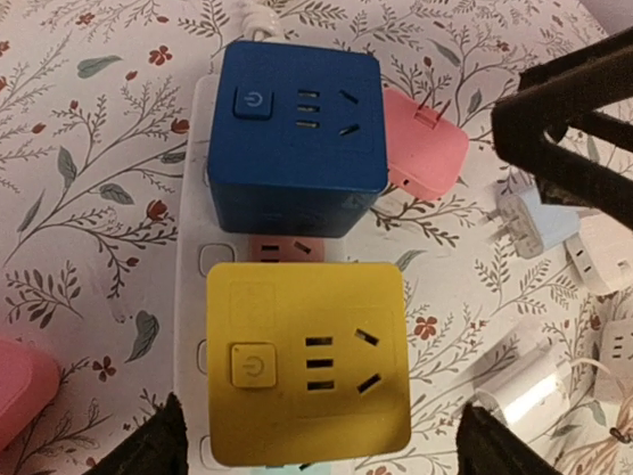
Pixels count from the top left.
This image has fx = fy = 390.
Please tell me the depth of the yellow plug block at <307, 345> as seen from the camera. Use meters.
~0.105 m
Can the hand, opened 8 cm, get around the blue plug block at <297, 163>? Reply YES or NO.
YES
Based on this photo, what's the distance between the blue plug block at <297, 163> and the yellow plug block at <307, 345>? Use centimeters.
~5.5 cm
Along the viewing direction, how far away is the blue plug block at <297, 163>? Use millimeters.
~120 mm
